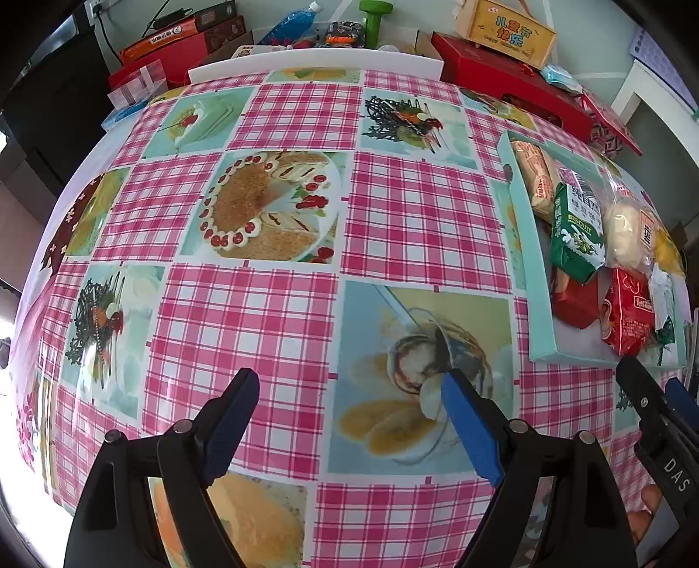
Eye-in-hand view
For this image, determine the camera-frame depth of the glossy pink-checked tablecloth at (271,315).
6 in
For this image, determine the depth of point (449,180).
8 in
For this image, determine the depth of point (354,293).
7 in
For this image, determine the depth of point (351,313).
6 in
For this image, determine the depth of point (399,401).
6 in
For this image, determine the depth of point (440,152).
9 in
